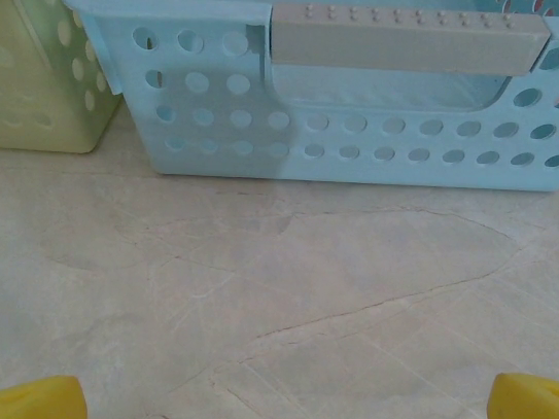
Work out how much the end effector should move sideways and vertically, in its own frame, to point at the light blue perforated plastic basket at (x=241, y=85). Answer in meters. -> 0.015 to the left and 0.061 up
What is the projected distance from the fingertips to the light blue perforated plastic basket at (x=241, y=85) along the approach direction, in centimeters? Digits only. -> 8.0
